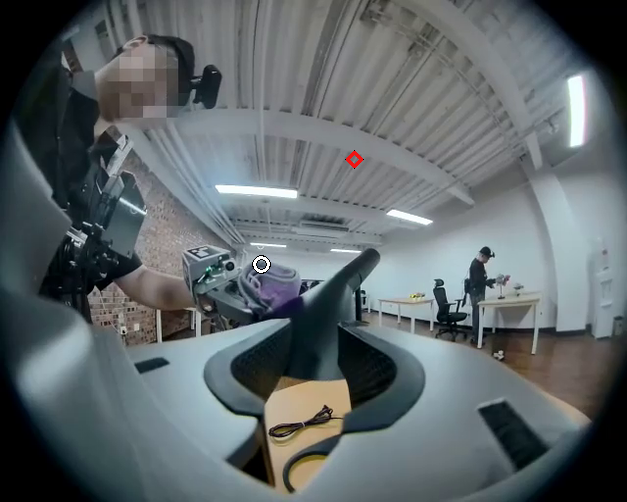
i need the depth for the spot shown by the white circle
It's about 17cm away.
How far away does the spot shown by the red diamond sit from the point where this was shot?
201cm or so.
